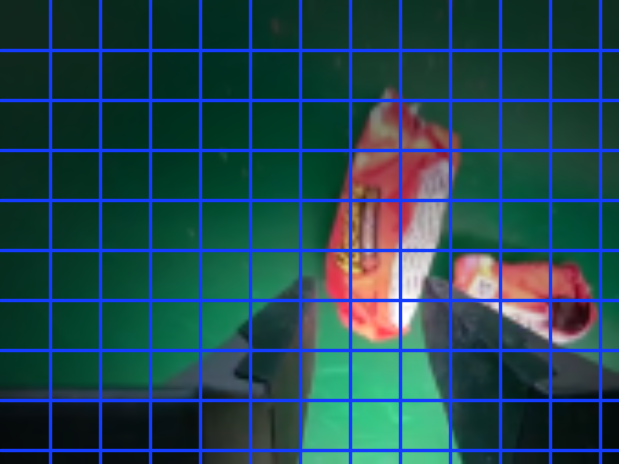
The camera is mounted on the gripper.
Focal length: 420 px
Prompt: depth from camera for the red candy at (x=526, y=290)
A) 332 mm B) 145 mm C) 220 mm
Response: B

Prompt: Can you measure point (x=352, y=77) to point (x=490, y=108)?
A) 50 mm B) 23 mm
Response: A

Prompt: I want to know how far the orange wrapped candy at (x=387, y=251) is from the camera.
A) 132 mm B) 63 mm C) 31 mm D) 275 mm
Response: A

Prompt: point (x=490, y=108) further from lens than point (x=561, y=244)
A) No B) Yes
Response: A

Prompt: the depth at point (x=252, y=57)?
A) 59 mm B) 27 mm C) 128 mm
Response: C

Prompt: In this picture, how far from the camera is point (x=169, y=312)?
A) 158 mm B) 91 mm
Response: A

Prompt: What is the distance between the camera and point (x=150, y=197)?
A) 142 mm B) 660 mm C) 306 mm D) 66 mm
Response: A

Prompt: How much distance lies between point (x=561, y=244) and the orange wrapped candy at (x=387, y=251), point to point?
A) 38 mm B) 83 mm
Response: B

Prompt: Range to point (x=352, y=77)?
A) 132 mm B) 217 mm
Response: A

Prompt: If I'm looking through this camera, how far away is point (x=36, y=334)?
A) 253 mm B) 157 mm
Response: B

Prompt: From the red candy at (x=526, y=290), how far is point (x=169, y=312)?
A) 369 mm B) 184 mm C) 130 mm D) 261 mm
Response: C

